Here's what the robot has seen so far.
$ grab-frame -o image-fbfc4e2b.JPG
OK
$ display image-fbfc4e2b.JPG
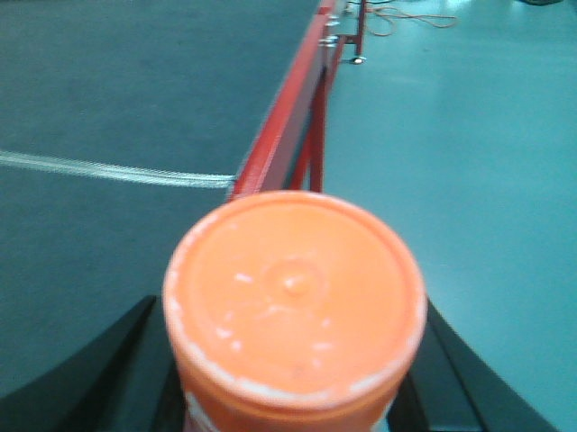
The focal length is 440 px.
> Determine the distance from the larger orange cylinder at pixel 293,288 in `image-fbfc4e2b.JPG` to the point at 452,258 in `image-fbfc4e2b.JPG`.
1753mm or so.
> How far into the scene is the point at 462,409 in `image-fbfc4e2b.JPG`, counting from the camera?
Close to 76mm.
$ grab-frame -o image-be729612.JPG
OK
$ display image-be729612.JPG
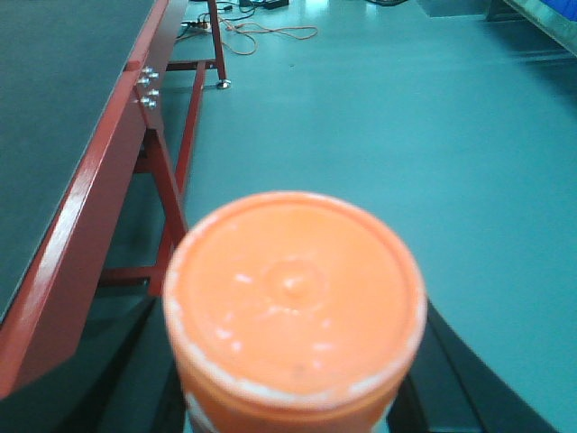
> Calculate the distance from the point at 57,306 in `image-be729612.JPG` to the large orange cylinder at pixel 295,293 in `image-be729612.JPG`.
Estimated: 515mm.
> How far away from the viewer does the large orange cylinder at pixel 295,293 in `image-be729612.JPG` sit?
It's roughly 87mm from the lens.
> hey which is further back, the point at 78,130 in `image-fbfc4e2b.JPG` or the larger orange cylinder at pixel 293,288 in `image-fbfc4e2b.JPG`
It would be the point at 78,130 in `image-fbfc4e2b.JPG`.
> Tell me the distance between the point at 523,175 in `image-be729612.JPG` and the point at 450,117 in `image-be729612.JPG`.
About 459mm, straight-line.
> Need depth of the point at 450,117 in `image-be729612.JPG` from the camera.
Roughly 2075mm.
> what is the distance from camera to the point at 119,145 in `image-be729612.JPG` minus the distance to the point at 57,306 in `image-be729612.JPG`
By about 244mm.
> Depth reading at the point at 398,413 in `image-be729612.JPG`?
Its depth is about 93mm.
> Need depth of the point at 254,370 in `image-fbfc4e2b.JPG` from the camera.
The point at 254,370 in `image-fbfc4e2b.JPG` sits about 75mm away.
